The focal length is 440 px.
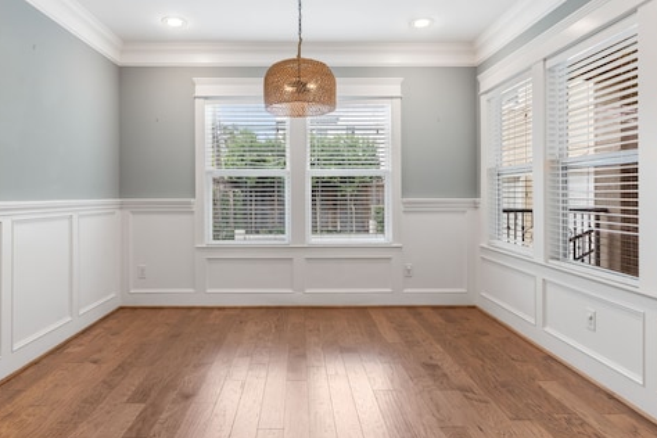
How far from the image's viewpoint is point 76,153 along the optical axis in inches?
136

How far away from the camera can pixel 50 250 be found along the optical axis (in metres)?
3.10

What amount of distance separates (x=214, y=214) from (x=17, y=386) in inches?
88.2

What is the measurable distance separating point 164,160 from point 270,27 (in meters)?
1.67

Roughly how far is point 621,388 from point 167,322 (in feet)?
10.8

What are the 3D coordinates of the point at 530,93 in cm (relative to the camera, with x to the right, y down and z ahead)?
(162, -102, 364)

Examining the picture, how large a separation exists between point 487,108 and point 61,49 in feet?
12.2

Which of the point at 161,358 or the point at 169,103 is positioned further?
the point at 169,103

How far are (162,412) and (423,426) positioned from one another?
1319 millimetres

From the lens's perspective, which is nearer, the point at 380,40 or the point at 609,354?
the point at 609,354

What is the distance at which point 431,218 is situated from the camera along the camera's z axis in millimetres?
4538

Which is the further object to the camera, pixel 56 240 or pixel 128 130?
pixel 128 130

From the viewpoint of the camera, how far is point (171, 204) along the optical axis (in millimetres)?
4313

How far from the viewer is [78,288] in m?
3.50

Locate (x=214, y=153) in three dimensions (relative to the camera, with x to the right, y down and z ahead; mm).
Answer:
(-1162, -672, 4382)

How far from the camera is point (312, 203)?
4465 mm

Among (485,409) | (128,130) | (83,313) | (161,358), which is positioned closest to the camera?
(485,409)

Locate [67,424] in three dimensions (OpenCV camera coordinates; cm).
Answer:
(-129, 101, 216)

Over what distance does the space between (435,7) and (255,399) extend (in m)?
3.15

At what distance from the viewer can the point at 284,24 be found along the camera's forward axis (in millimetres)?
3725

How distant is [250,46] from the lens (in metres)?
4.19

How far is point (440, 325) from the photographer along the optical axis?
12.9ft

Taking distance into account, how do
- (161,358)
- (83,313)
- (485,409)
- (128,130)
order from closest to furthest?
(485,409), (161,358), (83,313), (128,130)
